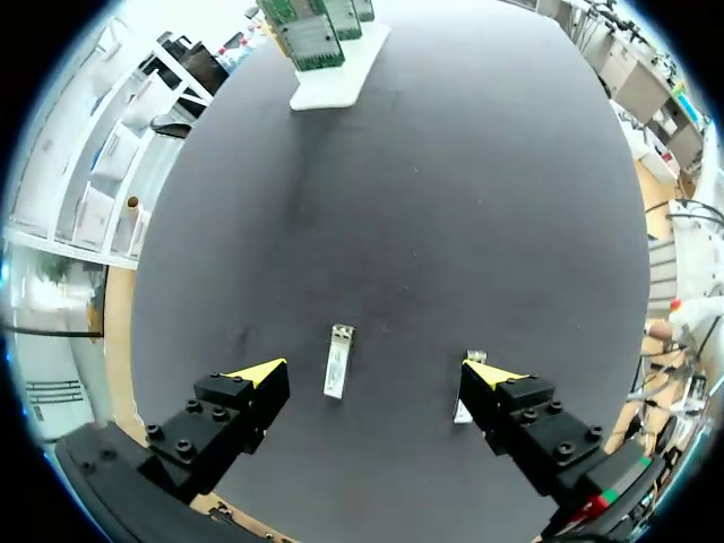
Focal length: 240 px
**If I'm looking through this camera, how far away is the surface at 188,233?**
215 millimetres.

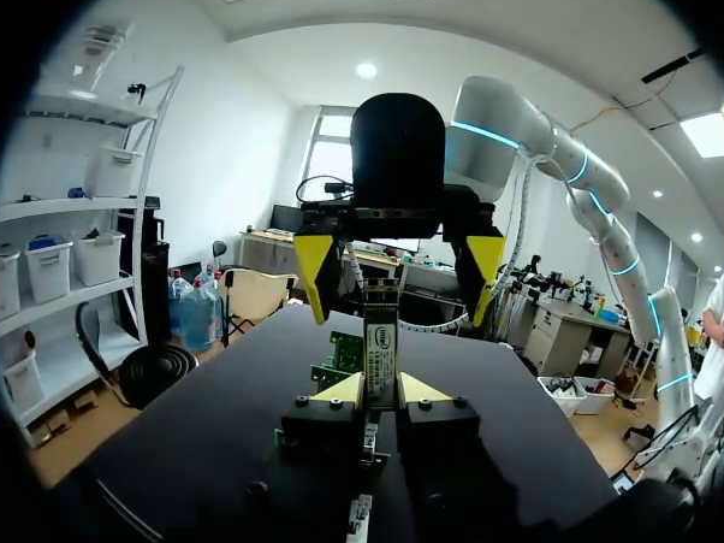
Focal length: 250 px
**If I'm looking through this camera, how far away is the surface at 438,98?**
2177 millimetres.

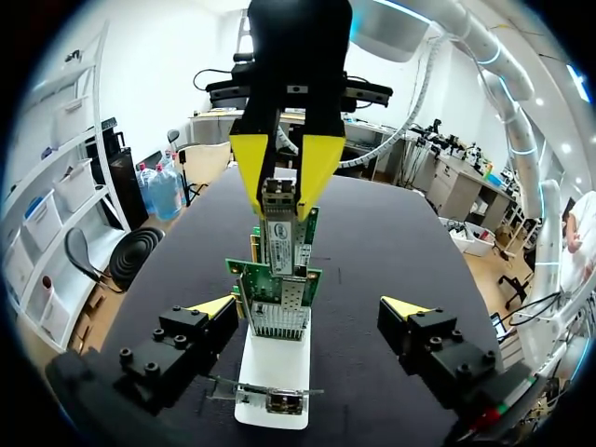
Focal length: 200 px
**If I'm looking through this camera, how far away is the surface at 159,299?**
220 millimetres.

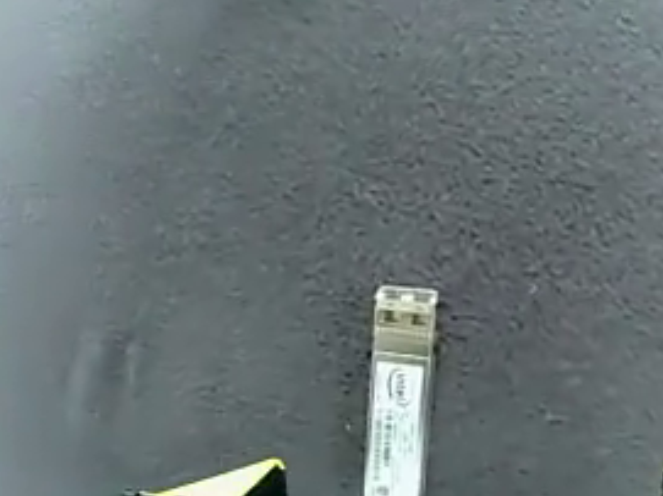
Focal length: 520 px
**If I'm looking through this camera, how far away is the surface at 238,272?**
136 millimetres.

